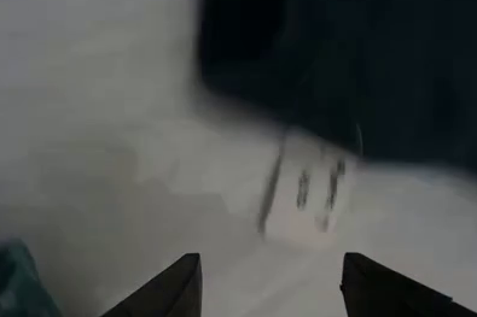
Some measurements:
the small white tag at 309,188 forward separation from the jaw tips along the tool axis:
3.3 in
the small white tag at 309,188 offset from gripper (L/R):
0.8 in right
